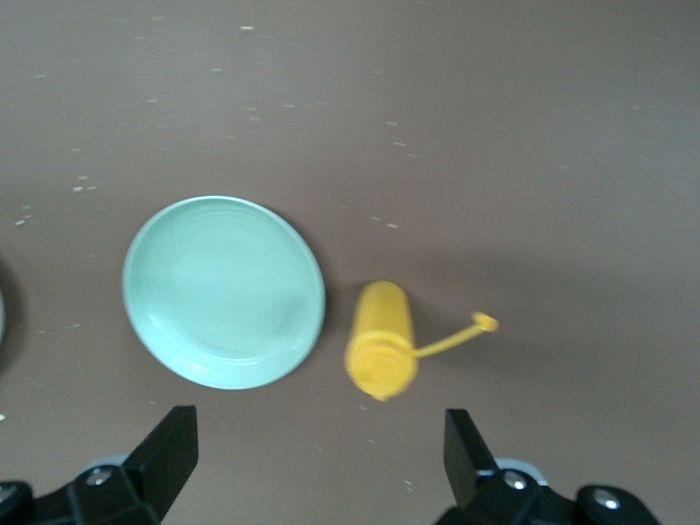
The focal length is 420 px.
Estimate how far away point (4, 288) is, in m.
0.453
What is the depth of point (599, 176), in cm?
39.0
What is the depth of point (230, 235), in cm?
41.9
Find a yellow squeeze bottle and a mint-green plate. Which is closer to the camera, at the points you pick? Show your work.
Yellow squeeze bottle: pixel (383, 356), depth ≈ 28.8 cm
Mint-green plate: pixel (224, 300), depth ≈ 43.7 cm
Comparison: 28.8 < 43.7
Closer: yellow squeeze bottle
